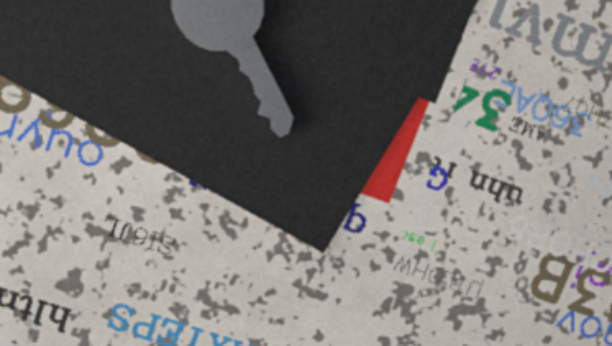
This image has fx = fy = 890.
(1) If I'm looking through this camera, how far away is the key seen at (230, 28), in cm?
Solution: 21.5 centimeters
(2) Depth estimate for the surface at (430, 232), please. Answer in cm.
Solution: 22.8 centimeters
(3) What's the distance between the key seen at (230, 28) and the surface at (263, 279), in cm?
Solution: 6.4 centimeters
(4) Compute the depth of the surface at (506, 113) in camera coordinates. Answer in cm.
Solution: 22.2 centimeters
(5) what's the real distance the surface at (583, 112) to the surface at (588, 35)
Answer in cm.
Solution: 2.0 centimeters
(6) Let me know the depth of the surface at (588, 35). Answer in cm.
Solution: 21.8 centimeters
